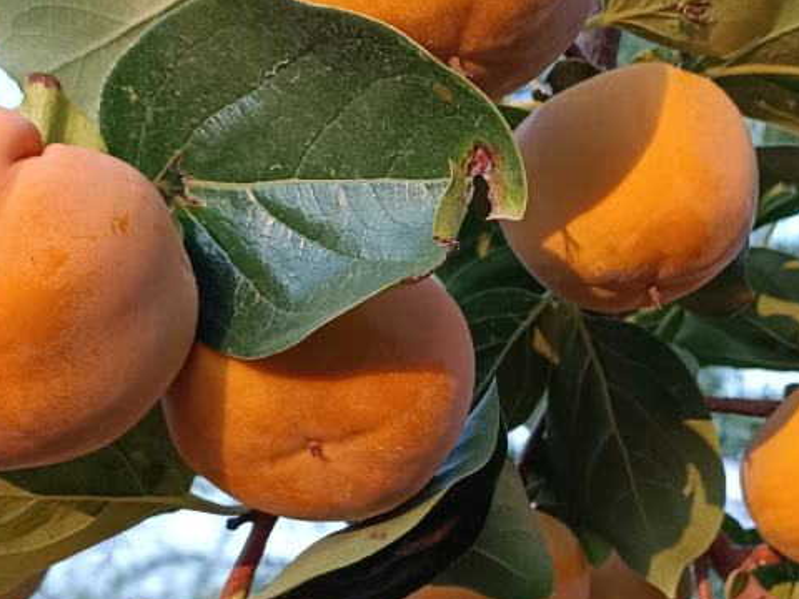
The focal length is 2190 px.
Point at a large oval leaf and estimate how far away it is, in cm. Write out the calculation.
Location: (302, 157)
Endpoints: (107, 85), (511, 217)
Size in the image = sqrt((511 - 107)^2 + (217 - 85)^2) = 425 px
True size ≈ 8.4 cm
Distance from the camera = focal length * true size / size in the image = 2190 * 8.4 / 425 = 43.3 cm
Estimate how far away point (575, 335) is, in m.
0.685
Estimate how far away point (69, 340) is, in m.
0.421
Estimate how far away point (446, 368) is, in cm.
47.4
